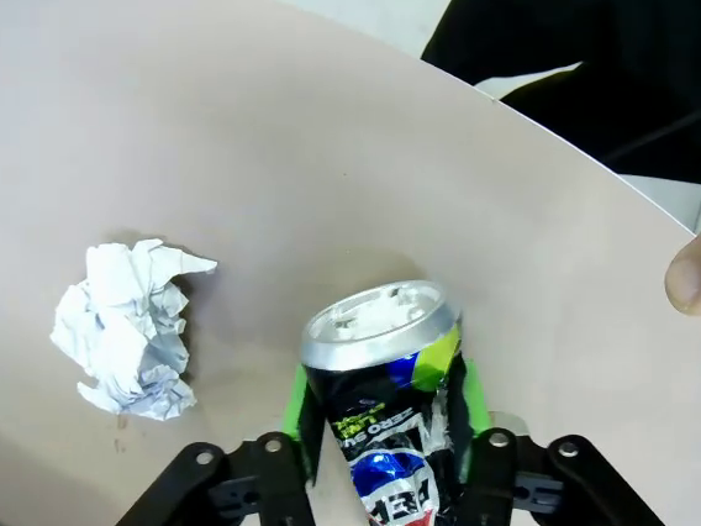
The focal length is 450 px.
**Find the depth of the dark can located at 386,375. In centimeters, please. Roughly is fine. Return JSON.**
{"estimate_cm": 12}

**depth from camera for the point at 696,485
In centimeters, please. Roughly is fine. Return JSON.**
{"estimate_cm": 20}

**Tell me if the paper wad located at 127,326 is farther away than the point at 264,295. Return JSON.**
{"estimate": false}

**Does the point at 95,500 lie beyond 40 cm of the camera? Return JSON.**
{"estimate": false}

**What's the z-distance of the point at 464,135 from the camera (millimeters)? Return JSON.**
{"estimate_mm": 156}

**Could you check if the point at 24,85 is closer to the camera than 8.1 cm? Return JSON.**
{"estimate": false}

